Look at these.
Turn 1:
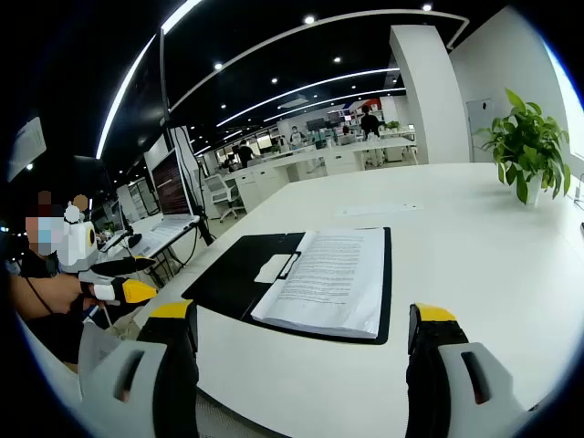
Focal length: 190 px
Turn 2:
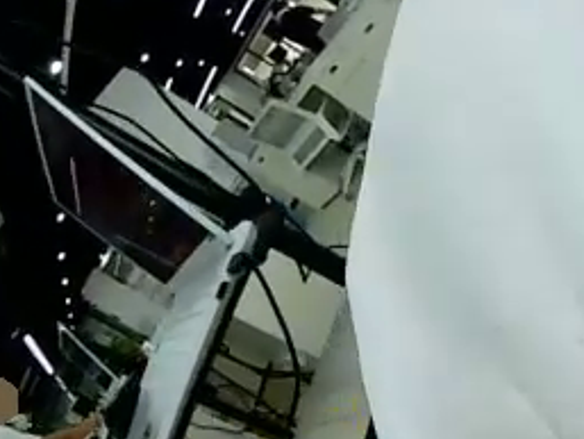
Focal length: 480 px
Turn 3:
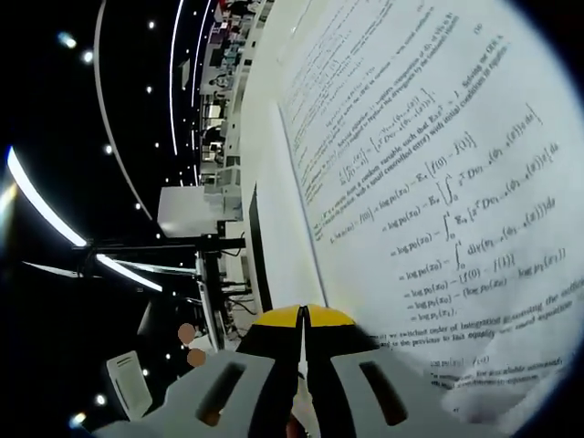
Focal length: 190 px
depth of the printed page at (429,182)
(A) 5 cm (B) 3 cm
A
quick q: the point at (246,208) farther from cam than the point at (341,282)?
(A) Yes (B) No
A
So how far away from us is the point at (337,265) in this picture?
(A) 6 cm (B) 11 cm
B
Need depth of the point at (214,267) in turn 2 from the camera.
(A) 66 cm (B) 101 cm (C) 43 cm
C
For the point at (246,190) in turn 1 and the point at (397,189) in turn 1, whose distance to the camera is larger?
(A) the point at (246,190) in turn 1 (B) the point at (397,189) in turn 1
A
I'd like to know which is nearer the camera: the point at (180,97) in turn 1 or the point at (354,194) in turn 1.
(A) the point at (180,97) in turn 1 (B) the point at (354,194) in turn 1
B
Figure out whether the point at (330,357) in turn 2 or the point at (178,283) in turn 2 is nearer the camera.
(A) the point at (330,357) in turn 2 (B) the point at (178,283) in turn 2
A
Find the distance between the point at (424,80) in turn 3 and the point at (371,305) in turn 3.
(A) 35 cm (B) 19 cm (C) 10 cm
C
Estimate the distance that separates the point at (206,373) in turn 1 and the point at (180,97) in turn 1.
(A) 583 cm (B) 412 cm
B
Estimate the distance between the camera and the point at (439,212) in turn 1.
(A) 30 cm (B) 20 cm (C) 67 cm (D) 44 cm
D
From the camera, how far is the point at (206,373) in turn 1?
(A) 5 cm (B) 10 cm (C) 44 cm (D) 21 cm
D
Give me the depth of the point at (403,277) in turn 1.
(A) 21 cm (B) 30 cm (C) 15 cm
B
